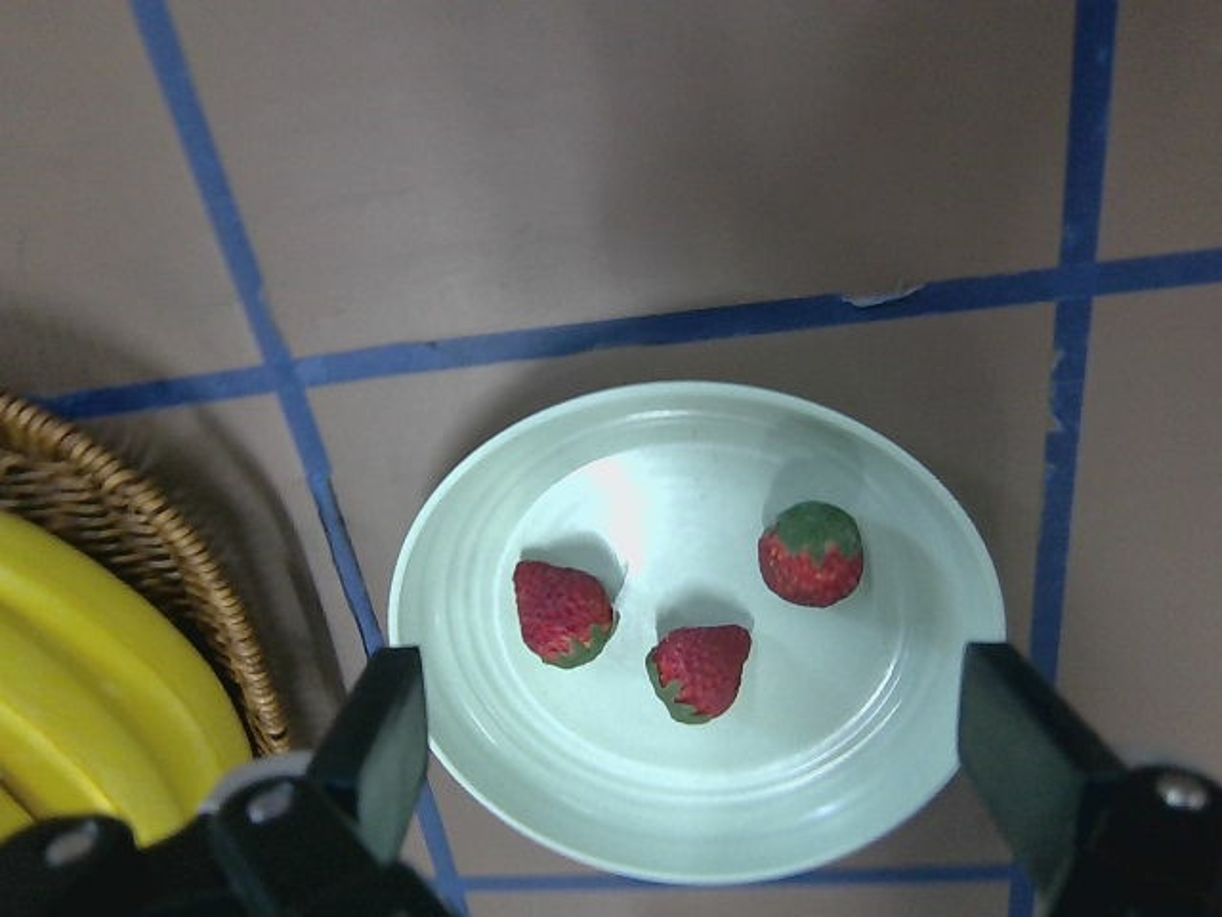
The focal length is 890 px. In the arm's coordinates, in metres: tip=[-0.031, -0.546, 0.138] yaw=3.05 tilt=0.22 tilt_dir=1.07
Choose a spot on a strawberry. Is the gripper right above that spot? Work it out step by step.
Strawberry: at (812, 558)
Going straight down, the gripper lands at: (706, 431)
Error right in the image ≈ 0.031 m
Error up in the image ≈ -0.032 m
Image right, in the arm's axes = (cos(yaw), sin(yaw)) = (cos(3.05), sin(3.05)) = (-0.996, 0.091)
Image up, in the arm's axes = (-sin(yaw), cos(yaw)) = (-0.091, -0.996)
Move = error right × image right + error up × image up = 0.031 × (-0.996, 0.091) + (-0.032) × (-0.091, -0.996) = (-0.028, 0.035) m
New position = tip + move = (-0.031, -0.546) + (-0.028, 0.035) = (-0.059, -0.511) m
Distance to move = √((-0.028)² + 0.035²) = 0.045 m
Lined up (within 0.02 m)? 0.045 ≥ 0.02, so no
